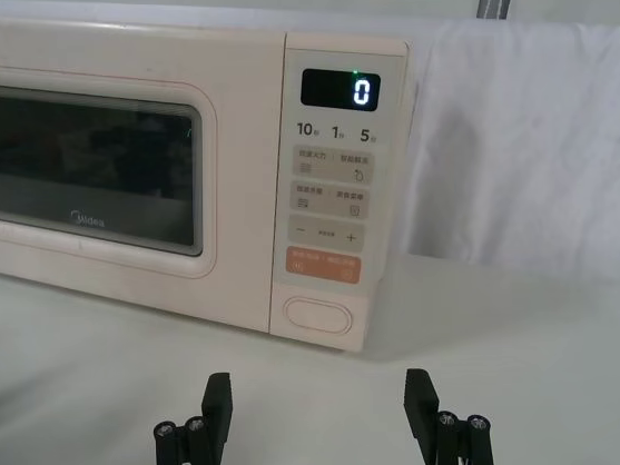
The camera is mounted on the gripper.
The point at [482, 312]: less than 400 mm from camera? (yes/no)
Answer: no
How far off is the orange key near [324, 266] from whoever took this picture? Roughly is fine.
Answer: 343 mm
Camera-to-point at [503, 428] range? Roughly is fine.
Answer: 323 mm
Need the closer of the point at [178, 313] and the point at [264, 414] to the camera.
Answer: the point at [264, 414]
